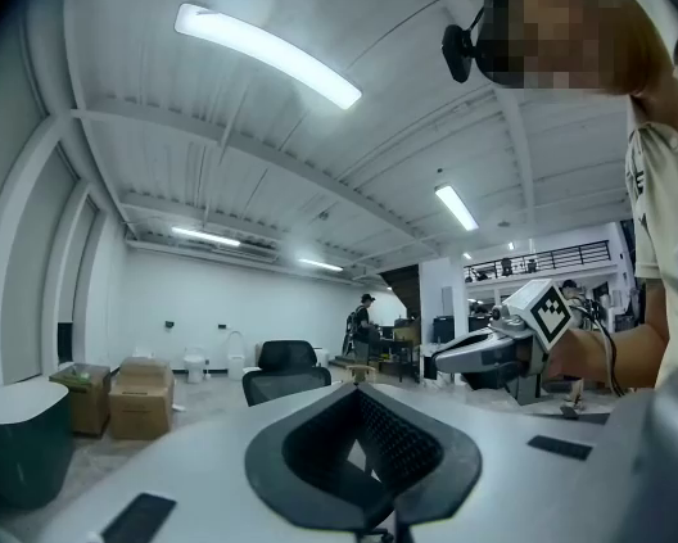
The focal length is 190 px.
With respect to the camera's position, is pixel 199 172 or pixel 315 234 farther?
pixel 315 234

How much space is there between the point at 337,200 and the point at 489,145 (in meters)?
2.003

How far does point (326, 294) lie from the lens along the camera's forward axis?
5.727 m

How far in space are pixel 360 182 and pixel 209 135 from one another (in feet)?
5.628

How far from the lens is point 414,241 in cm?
351.3

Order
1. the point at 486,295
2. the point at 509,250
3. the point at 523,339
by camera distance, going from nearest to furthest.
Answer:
1. the point at 523,339
2. the point at 509,250
3. the point at 486,295

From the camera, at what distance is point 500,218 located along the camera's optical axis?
8.771 ft

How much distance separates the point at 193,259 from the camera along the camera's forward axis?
150.82 inches

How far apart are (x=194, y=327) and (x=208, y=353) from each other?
63.2 cm

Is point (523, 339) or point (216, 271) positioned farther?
point (216, 271)

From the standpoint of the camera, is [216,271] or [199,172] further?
[216,271]

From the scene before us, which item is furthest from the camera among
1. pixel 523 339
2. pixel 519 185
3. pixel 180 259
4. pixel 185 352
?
pixel 180 259

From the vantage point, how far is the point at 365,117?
1.477 meters

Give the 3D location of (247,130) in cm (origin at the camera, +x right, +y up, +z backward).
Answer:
(-89.3, 136.9, -159.1)

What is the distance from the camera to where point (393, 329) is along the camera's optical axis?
14.238 feet

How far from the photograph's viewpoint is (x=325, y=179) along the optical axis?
219.7 centimetres

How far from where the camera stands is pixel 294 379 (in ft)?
3.480

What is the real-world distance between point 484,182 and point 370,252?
2.856 metres

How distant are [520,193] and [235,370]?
577.8 centimetres

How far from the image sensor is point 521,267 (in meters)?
6.479

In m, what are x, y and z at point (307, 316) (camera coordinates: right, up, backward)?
(-0.873, -1.229, -5.212)

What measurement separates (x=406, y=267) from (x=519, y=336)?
5016mm

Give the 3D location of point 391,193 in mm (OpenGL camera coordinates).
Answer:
(692, 1074, -2505)
